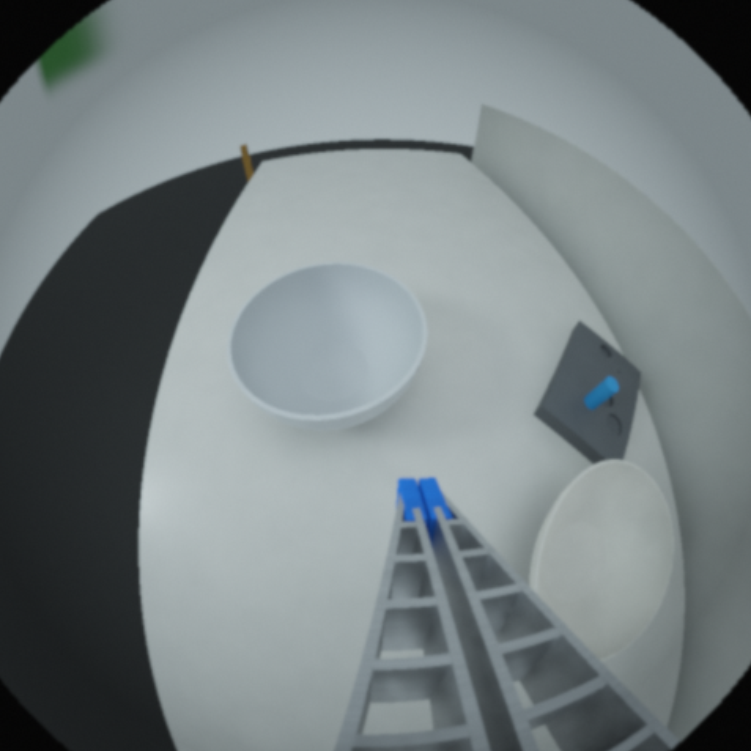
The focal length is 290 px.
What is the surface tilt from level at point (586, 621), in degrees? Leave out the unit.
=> 46
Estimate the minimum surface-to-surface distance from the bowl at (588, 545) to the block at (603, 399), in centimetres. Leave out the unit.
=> 4
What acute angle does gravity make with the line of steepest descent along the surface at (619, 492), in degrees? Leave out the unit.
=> 37
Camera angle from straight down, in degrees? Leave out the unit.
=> 31
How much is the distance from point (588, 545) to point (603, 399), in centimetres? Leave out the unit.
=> 16
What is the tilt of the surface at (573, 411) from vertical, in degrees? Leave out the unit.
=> 90
